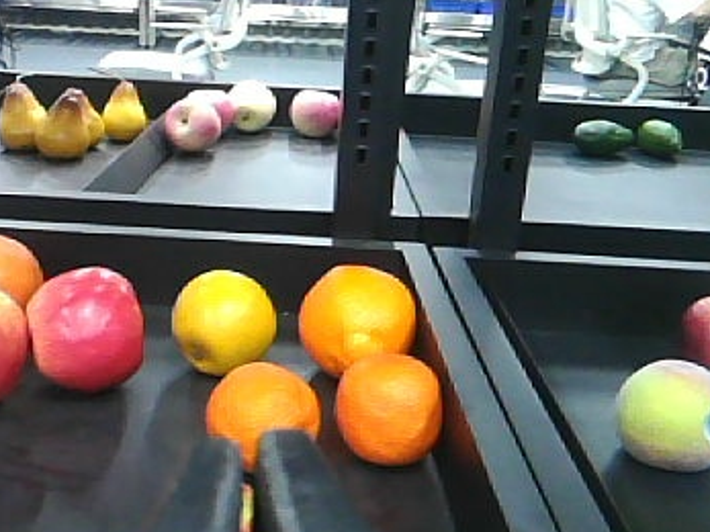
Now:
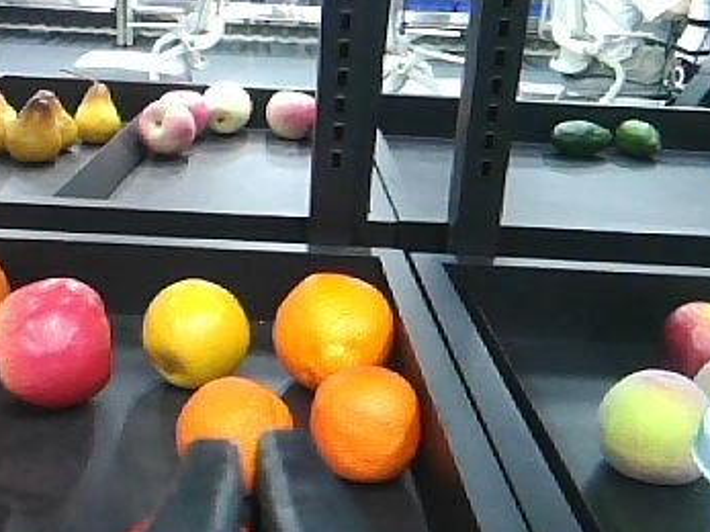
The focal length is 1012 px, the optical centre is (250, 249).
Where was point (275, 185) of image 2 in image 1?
[298, 181]
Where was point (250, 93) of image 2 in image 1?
[274, 91]
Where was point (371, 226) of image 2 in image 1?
[394, 220]
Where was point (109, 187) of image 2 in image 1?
[136, 182]
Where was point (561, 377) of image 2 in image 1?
[580, 368]
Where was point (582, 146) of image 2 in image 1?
[603, 145]
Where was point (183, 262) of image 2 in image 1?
[210, 254]
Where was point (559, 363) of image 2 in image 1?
[579, 355]
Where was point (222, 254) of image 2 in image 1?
[248, 247]
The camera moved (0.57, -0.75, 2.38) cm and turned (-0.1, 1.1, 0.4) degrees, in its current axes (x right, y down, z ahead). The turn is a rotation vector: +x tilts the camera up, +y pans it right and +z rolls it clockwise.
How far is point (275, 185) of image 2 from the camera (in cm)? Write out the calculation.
In image 1: (298, 181)
Lens distortion: small
Without the rotation = (298, 181) rotated by (0.1, -1.1, -0.4) degrees = (278, 179)
Disparity in y = 179 - 185 = -6 px, too small to triangulate
Depth by eye ~ 136.3 cm
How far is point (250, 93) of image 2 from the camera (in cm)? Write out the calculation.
In image 1: (274, 91)
Lens distortion: small
Without the rotation = (274, 91) rotated by (0.1, -1.1, -0.4) degrees = (253, 89)
Disparity in y = 89 - 93 = -4 px, too small to triangulate
Depth by eye ~ 166.6 cm
